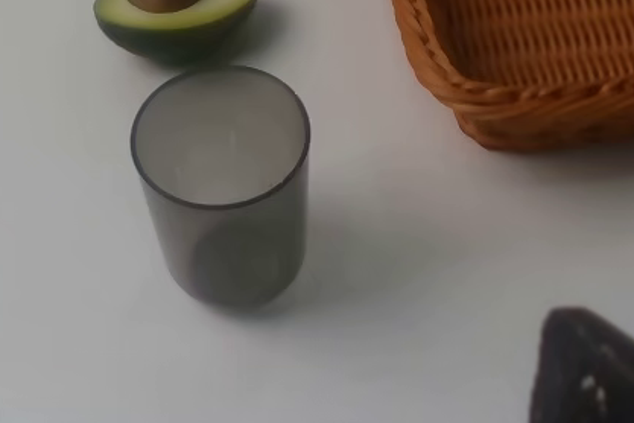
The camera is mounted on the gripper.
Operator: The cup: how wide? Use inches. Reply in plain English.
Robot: Just about 2.1 inches.
